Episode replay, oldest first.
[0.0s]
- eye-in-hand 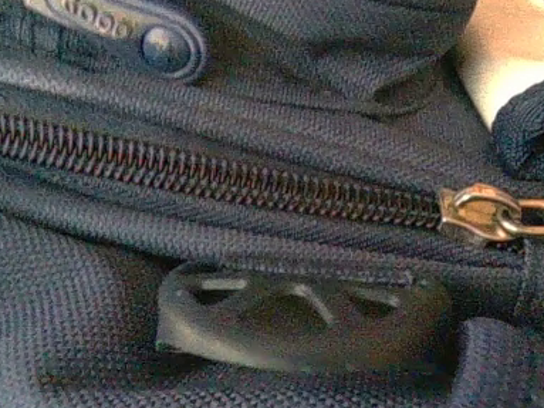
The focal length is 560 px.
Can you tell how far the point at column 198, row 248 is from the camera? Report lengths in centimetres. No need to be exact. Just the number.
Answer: 8
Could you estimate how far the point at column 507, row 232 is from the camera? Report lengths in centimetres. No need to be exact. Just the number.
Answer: 9
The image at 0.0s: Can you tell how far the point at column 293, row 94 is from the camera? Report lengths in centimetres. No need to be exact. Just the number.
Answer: 10
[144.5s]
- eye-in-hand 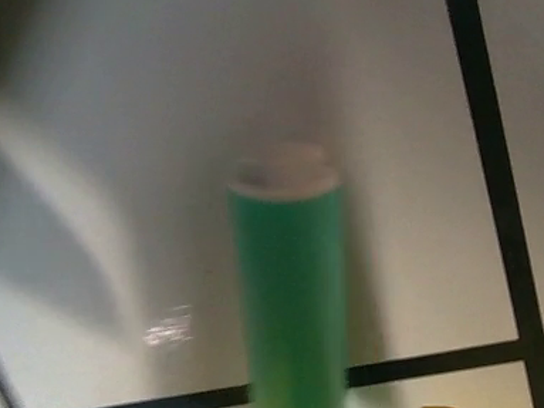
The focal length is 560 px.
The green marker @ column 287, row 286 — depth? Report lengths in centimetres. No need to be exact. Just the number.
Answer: 8
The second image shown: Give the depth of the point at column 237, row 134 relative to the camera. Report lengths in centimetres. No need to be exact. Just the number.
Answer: 9
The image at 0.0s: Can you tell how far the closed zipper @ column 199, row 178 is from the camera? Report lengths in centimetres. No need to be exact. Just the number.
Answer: 9
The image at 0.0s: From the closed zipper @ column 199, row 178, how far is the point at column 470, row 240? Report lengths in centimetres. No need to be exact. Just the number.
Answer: 4
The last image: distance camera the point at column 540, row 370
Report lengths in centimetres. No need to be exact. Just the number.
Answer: 9
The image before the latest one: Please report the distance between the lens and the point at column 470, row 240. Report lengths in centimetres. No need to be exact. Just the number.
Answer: 9
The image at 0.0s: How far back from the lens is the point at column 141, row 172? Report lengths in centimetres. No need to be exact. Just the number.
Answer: 9
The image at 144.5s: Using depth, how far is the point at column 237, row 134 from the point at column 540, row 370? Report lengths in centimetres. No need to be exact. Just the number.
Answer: 6
